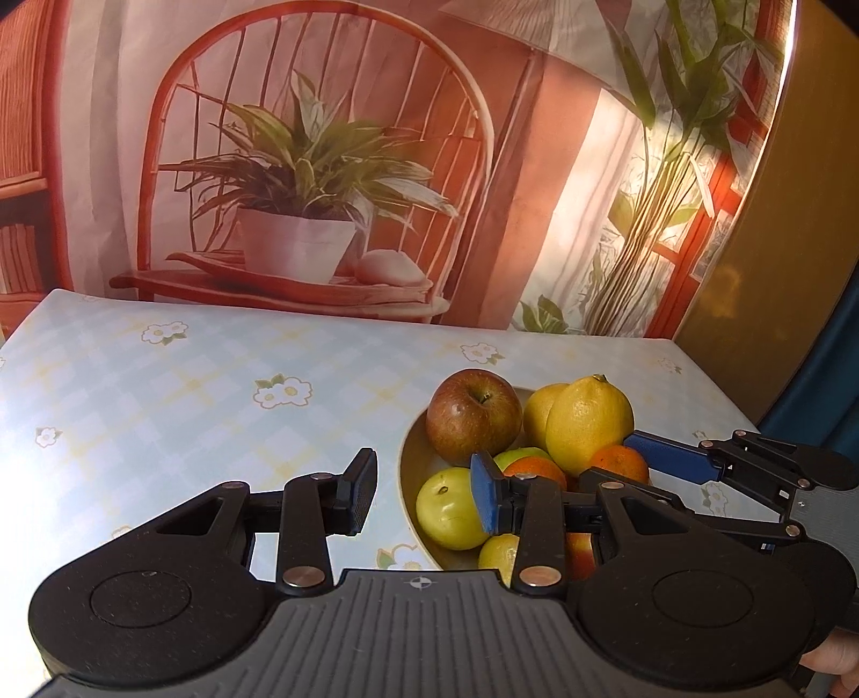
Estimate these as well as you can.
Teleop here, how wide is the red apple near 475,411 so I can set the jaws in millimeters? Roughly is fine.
About 62 millimetres across.
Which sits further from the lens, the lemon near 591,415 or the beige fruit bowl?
The beige fruit bowl lies farther out.
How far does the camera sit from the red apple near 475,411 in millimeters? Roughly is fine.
It's about 240 millimetres away.
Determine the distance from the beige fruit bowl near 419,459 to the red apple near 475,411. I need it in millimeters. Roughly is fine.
Close to 47 millimetres.
